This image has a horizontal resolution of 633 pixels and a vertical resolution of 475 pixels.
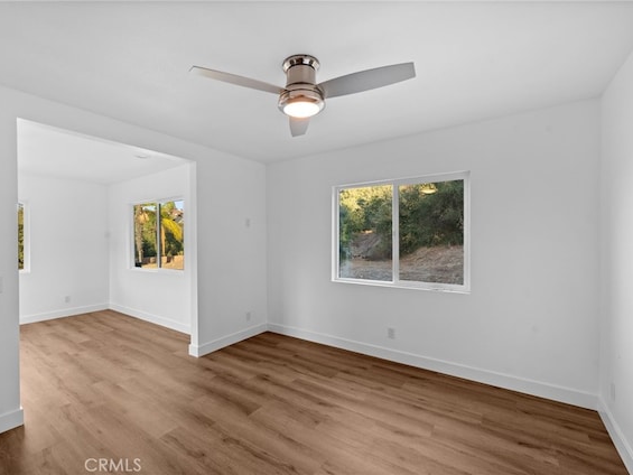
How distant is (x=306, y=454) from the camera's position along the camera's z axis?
1905 millimetres

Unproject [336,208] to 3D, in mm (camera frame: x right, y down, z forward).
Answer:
(249, -371, 3870)

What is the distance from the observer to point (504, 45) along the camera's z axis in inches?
68.1

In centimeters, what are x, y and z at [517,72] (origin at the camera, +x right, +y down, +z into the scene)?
(131, -109, 203)

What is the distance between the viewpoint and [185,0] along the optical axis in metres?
1.32

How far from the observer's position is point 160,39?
1.57 metres

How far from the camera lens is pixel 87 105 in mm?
2327

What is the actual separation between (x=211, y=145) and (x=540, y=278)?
140 inches

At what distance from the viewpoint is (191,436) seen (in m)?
2.03

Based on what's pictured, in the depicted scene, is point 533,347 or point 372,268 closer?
point 533,347

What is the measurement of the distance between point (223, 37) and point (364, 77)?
2.57 ft

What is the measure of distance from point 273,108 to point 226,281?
2260 mm

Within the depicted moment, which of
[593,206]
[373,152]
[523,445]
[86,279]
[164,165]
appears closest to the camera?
[523,445]

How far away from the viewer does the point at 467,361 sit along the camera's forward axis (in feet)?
9.74

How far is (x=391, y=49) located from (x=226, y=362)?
127 inches

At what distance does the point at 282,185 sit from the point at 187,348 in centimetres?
249

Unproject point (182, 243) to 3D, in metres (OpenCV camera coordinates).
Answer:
(-2.16, 0.10, 4.66)

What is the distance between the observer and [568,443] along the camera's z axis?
208 centimetres

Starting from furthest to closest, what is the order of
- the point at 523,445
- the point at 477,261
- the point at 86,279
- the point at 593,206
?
1. the point at 86,279
2. the point at 477,261
3. the point at 593,206
4. the point at 523,445

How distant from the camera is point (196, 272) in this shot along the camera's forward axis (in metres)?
3.42

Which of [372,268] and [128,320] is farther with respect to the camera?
[128,320]

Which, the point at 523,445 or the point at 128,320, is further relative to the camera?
the point at 128,320

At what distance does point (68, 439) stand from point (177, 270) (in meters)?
2.82
